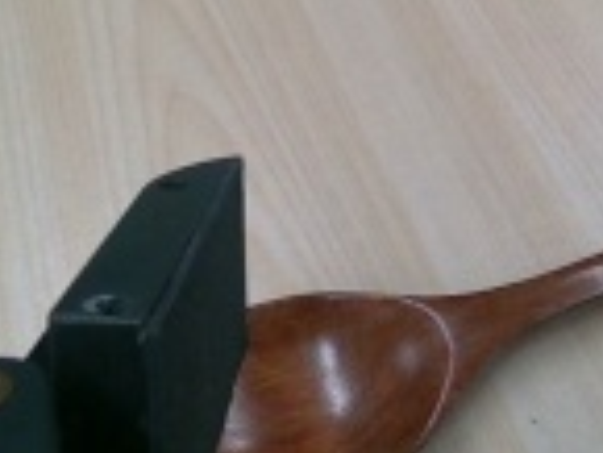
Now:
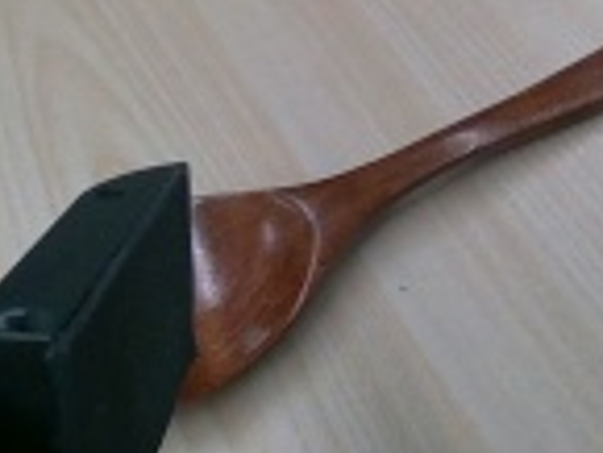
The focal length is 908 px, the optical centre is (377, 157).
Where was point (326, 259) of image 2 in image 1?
[460, 382]
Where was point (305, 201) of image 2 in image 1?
[441, 315]
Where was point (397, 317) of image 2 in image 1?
out of view
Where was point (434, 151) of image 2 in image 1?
[583, 280]
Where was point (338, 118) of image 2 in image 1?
[477, 220]
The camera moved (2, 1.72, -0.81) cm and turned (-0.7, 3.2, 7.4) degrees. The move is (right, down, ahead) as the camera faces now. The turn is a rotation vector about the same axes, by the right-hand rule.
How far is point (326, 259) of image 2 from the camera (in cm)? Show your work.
Match in image 1: (460, 382)
Lens distortion: small
Without the rotation = (460, 382) rotated by (0.7, -3.2, -7.4) degrees = (436, 360)
Parallax in x = 436 − 326 = 110 px
Pixels from centre = 436 − 377 = 59 px
Depth = (focal length × move right − pixels from centre × move ahead) / parallax = (908 × 2 − 59 × (-0.81)) / 110 = (1816 − (-47.79)) / 110 = 1863.79 / 110 = 16.9 cm
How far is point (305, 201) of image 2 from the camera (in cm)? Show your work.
Match in image 1: (441, 315)
Lens distortion: small
Without the rotation = (441, 315) rotated by (0.7, -3.2, -7.4) degrees = (409, 297)
Parallax in x = 409 − 305 = 104 px
Pixels from centre = 409 − 377 = 32 px
Depth = (focal length × move right − pixels from centre × move ahead) / parallax = (908 × 2 − 32 × (-0.81)) / 104 = (1816 − (-25.92)) / 104 = 1841.92 / 104 = 17.7 cm
